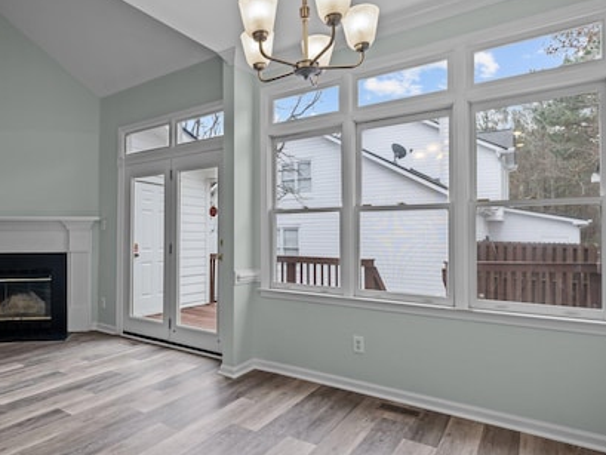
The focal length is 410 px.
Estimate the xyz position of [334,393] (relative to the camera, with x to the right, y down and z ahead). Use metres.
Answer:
(0.22, 1.29, 3.25)

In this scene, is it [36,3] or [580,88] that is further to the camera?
[36,3]

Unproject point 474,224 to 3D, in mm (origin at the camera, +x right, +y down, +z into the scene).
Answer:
(1135, -15, 3040)

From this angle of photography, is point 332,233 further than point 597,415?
Yes

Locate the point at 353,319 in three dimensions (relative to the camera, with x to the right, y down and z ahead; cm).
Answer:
(37, 73, 336)

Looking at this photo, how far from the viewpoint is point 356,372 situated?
333cm

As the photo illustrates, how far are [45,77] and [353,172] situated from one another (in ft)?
13.2

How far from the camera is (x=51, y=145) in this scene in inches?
184

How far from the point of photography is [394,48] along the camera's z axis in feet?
10.7

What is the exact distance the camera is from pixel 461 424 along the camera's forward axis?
2.85 m

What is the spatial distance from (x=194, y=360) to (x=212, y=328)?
0.39 metres

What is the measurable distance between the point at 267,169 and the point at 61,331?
126 inches

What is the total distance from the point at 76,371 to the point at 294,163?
268 centimetres

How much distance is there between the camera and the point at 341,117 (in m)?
3.46

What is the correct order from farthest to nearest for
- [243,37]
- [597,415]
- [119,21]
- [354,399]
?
[119,21]
[354,399]
[597,415]
[243,37]

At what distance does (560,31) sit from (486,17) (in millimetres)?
435

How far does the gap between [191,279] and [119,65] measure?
2581mm

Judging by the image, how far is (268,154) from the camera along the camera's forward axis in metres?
3.78

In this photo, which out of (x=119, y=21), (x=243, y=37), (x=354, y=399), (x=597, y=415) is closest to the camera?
(x=243, y=37)

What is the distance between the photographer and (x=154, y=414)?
267 cm

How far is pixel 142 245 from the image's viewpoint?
4574 mm

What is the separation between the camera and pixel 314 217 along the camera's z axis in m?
3.63

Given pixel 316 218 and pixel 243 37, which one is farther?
pixel 316 218
